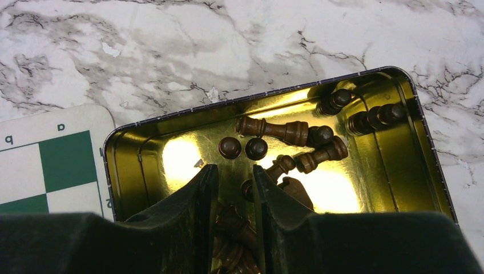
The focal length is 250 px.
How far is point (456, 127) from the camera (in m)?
0.188
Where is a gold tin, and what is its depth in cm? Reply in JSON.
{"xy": [387, 180], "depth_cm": 17.7}
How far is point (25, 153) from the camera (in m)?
0.176
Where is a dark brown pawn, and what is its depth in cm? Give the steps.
Position in the image: (331, 151)
Edge pixels: (297, 168), (344, 144)
Size in pixels = √((344 − 297)² + (168 − 144)²) = 53 px
Physical size ≈ 3.6 cm
Depth = focal length × physical size / size in pixels = 250 × 3.6 / 53 = 17.0 cm
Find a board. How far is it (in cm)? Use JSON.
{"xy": [52, 173], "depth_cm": 17.5}
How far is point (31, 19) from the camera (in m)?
0.188
